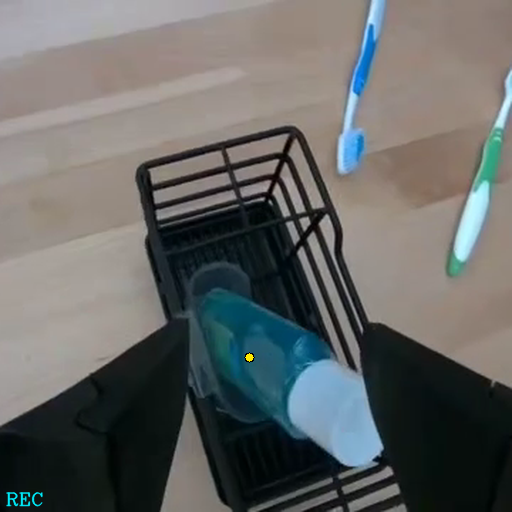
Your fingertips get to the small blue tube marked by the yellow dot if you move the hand 4mm left, 31mm down and 43mm forward.
